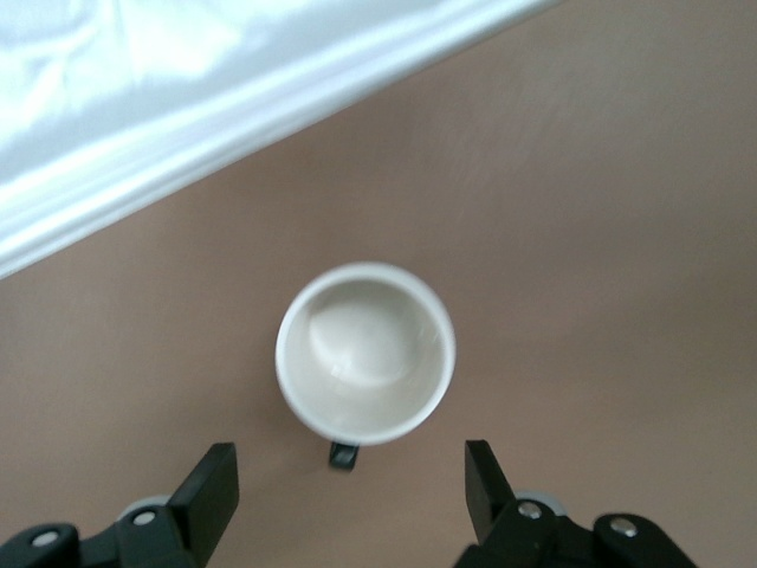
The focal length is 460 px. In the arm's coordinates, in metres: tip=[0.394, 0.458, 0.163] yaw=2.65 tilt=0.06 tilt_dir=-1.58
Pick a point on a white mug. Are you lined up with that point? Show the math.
White mug: at (366, 354)
Spot straight below the gripper: (369, 361)
Gap right in the picture ≈ -0.002 m
Gap up in the picture ≈ 0.004 m
Picture right, in the arm's axes = (cos(yaw), sin(yaw)) = (cos(2.65), sin(2.65)) = (-0.882, 0.472)
Picture up, in the arm's axes = (-sin(yaw), cos(yaw)) = (-0.472, -0.882)
Move = gap right × picture right + gap up × picture up = -0.002 × (-0.882, 0.472) + 0.004 × (-0.472, -0.882) = (0.000, -0.004) m
New position = tip + move = (0.394, 0.458) + (0.000, -0.004) = (0.394, 0.454) m
Length of the move = √(0.000² + (-0.004)²) = 0.004 m
Lined up (within 0.02 m)? 0.004 < 0.02, so yes
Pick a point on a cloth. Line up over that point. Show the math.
Cloth: at (178, 95)
Spot straight below the gripper: (369, 361)
Gap right in the picture ≈ -0.127 m
Gap up in the picture ≈ 0.180 m
Picture right, in the arm's axes = (cos(yaw), sin(yaw)) = (cos(2.65), sin(2.65)) = (-0.882, 0.472)
Picture up, in the arm's axes = (-sin(yaw), cos(yaw)) = (-0.472, -0.882)
Move = gap right × picture right + gap up × picture up = -0.127 × (-0.882, 0.472) + 0.180 × (-0.472, -0.882) = (0.027, -0.219) m
New position = tip + move = (0.394, 0.458) + (0.027, -0.219) = (0.421, 0.239) m
Length of the move = √(0.027² + (-0.219)²) = 0.221 m
Lined up to begin with (within 0.02 m)? 0.221 ≥ 0.02, so no
